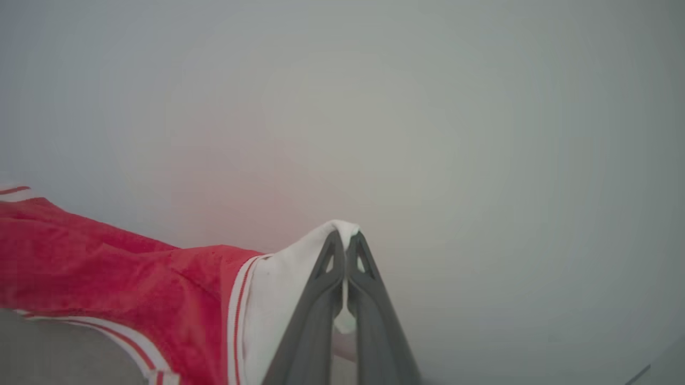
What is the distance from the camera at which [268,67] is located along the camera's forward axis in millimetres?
234

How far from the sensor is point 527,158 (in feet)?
0.690

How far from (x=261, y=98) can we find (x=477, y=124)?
18.8cm

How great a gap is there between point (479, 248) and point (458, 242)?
1.9 centimetres

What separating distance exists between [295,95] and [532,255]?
263mm

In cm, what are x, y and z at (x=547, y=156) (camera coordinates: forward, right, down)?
(20.7, 16.2, -2.8)

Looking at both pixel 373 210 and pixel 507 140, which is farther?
pixel 373 210

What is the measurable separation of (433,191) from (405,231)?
5.3 cm

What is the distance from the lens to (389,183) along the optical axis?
25.0cm

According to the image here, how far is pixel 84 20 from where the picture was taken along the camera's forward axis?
249 mm

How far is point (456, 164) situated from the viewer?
0.745 ft

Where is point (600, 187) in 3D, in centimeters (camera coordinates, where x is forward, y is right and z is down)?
(20.6, 20.7, -0.3)

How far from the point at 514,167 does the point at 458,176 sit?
0.043m

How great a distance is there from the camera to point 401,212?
0.260 metres

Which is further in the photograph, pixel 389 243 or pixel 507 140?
pixel 389 243

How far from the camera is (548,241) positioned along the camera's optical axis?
0.771 feet

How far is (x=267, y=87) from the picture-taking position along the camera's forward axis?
0.783ft

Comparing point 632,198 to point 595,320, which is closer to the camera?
point 632,198

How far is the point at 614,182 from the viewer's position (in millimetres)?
203

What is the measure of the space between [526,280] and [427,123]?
184 mm

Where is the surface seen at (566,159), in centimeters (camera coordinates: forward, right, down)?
(20.4, 17.6, -2.5)
